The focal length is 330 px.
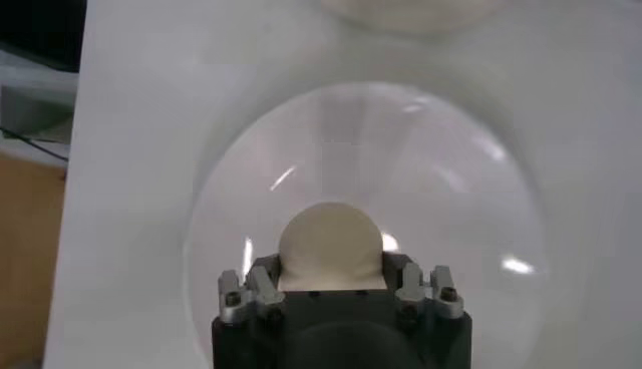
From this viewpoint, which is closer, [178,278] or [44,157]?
[178,278]

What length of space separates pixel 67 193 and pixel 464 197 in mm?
360

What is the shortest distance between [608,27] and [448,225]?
0.875ft

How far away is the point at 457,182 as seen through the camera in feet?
1.017

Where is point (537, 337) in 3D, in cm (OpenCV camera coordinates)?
(19.5, 13.4, 29.8)

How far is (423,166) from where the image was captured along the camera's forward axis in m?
0.308

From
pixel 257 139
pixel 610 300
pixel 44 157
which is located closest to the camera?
pixel 257 139

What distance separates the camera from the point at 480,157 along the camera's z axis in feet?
0.993

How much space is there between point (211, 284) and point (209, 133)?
0.437 ft

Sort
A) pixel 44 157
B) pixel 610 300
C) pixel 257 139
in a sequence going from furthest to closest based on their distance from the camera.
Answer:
1. pixel 44 157
2. pixel 610 300
3. pixel 257 139

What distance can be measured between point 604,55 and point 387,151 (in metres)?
0.253

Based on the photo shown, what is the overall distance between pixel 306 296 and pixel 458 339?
0.071 m

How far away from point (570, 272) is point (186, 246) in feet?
1.201

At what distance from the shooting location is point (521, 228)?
30.4cm

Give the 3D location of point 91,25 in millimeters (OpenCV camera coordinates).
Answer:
(-208, -148, 294)

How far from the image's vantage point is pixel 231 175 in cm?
27.8

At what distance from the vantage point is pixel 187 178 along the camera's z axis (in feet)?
0.977

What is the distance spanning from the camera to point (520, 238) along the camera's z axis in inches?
12.02

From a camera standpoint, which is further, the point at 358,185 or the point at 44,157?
the point at 44,157

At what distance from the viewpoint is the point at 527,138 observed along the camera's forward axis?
0.327 metres

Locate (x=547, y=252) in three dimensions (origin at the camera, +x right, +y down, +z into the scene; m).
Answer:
(0.205, 0.056, 0.300)

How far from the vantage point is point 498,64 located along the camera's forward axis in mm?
327
